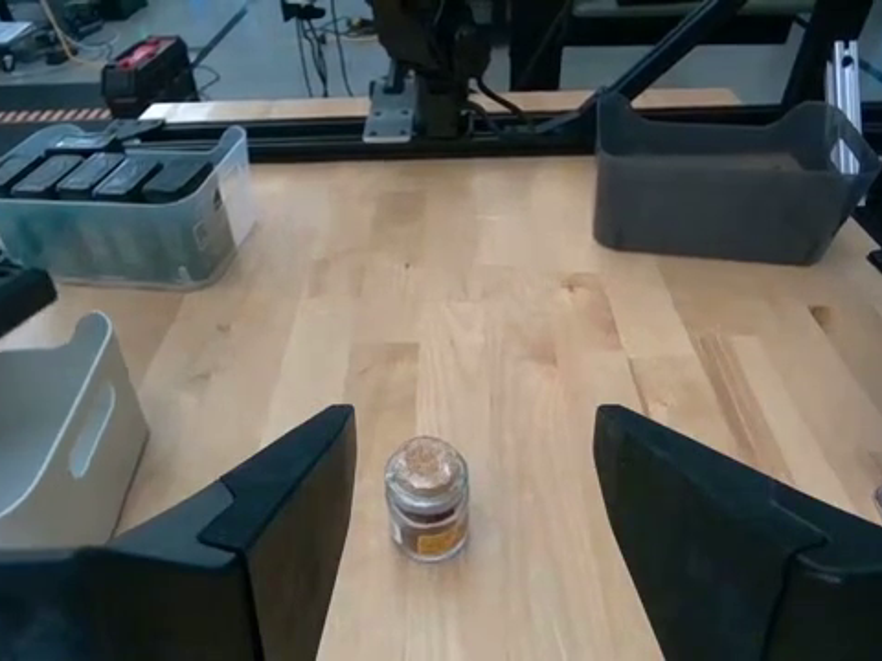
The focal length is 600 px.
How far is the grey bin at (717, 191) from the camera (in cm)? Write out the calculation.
Real span ≈ 18.9 cm
Edges: (598, 174), (868, 186)
Span in the image = √((868 - 598)² + (186 - 174)²) = 270 px
Depth = focal length × real span / span in the image = 600 × 18.9 / 270 = 42.0 cm
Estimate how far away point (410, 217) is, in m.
0.545
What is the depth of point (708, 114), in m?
0.631
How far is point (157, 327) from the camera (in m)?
0.444
